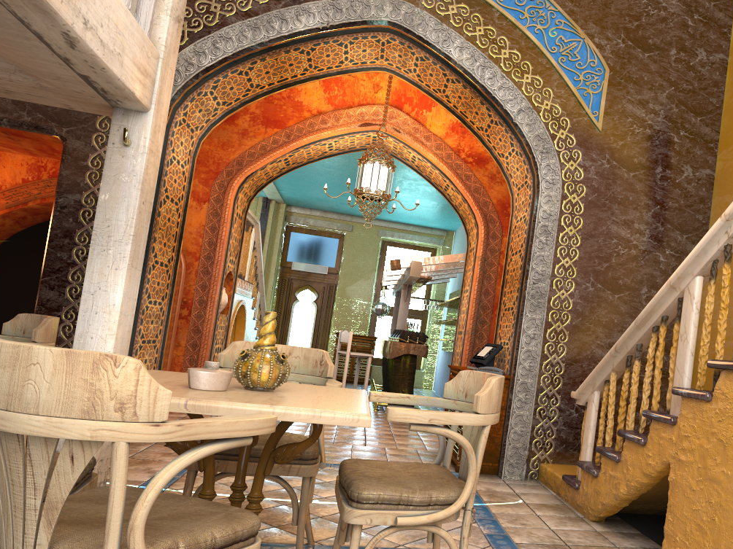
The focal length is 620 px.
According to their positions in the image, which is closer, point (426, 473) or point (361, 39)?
point (426, 473)

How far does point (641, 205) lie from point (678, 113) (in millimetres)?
1154

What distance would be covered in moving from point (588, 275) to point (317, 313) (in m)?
11.7

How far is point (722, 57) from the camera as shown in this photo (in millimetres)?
6573

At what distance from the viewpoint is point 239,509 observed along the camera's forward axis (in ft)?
7.01

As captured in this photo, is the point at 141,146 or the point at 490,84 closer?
the point at 141,146

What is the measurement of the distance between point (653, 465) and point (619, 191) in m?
3.55

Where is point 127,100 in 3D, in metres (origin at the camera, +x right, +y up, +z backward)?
(-1.34, 0.98, -4.07)

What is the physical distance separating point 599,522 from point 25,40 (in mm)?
4729

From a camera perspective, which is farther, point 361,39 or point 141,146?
point 361,39

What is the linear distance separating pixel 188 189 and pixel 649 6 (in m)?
5.39

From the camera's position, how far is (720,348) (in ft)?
10.8

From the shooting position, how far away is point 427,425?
2.54 metres

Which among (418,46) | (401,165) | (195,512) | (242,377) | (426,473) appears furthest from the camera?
(401,165)

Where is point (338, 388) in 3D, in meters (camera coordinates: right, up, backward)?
(-0.13, -0.58, -3.22)

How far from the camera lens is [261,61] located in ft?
22.1

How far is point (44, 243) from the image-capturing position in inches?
406

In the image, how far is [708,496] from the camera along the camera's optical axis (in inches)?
120

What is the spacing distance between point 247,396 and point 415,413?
2.11ft

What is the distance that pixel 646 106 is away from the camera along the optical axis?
6.51 m

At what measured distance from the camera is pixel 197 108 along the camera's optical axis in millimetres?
6904

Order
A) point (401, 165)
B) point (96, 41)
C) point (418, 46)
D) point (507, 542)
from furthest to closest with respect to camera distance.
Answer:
point (401, 165) → point (418, 46) → point (507, 542) → point (96, 41)

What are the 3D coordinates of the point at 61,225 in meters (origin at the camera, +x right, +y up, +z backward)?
(-2.61, 0.41, -6.31)
